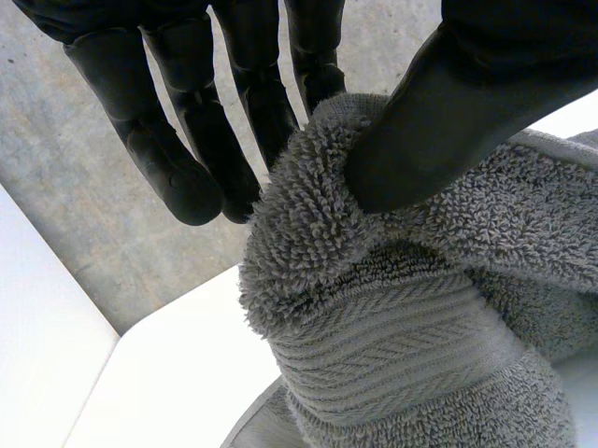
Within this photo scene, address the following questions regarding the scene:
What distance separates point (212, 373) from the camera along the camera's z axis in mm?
393

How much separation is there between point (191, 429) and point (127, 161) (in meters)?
0.466

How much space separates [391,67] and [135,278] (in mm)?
619

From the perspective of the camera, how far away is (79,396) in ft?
1.598

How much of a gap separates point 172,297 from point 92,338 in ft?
0.485

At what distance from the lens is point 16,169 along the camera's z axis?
59.3 centimetres

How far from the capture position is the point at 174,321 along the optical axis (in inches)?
23.38

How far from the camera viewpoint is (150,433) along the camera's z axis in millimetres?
350

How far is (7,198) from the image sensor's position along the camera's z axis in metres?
0.586

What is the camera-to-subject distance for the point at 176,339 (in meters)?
0.525

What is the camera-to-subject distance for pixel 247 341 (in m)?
0.420

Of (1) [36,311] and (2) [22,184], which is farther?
(2) [22,184]

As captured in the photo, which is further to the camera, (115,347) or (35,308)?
(115,347)

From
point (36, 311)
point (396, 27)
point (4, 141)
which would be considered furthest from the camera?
point (396, 27)

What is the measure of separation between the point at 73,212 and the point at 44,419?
0.336 metres

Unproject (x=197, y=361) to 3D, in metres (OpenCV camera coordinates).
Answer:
(-0.121, 0.160, 0.433)

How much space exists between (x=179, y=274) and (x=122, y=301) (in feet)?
0.370

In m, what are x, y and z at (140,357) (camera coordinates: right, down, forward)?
(-0.232, 0.190, 0.532)

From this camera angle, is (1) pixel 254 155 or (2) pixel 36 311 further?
(1) pixel 254 155

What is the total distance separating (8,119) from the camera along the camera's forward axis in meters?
0.577

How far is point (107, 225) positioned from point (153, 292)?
147 millimetres

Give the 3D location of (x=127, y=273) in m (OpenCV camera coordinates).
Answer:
(-0.314, 0.084, 0.665)

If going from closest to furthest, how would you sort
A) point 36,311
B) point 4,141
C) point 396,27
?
point 36,311 → point 4,141 → point 396,27
